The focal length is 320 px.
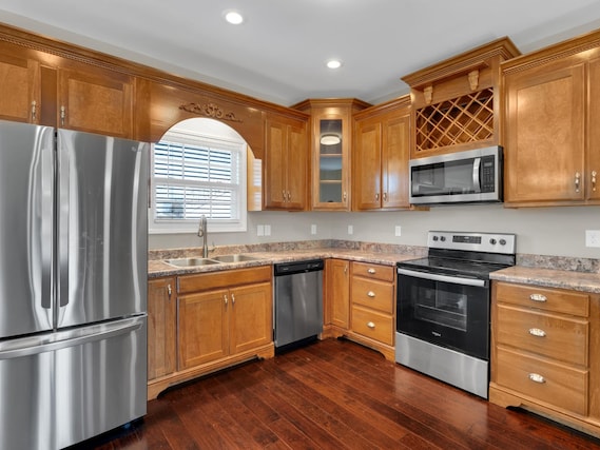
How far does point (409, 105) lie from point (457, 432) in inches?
109

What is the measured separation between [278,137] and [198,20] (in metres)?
1.37

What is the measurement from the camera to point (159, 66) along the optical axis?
3.02 meters

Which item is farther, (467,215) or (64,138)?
(467,215)

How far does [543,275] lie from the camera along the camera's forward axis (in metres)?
2.24

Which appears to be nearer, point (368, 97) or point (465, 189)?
point (465, 189)

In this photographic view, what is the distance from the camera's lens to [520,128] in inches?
95.1

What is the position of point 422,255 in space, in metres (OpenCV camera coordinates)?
(1.29, 0.32, 3.40)

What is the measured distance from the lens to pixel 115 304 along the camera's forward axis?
1.98m

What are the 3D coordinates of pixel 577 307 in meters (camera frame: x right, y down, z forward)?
(1.70, 0.50, 1.97)

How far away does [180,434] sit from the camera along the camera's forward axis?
200cm

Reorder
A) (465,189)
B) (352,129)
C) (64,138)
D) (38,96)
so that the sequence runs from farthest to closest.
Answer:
(352,129) > (465,189) > (38,96) > (64,138)

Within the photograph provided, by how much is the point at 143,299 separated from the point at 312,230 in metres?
2.46

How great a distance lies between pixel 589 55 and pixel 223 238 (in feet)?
10.8

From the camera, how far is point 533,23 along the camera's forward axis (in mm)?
2391

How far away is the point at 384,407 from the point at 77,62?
10.6 ft

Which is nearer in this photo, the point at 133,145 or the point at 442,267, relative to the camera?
the point at 133,145

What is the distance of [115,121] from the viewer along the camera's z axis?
7.99ft

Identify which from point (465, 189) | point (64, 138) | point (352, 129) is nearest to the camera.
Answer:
point (64, 138)

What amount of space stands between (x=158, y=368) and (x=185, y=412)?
388 mm

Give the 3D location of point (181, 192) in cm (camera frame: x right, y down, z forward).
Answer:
(-118, -33, 325)

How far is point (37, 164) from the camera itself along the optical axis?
5.63ft

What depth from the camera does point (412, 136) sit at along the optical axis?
3.12 metres
